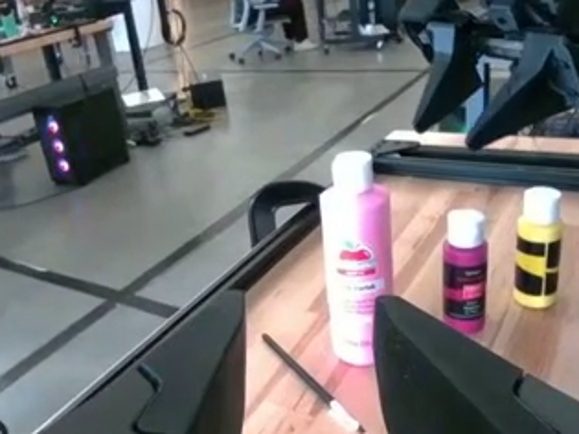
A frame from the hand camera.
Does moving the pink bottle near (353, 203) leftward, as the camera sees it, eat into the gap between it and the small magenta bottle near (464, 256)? No
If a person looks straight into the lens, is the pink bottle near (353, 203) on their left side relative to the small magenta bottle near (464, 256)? No
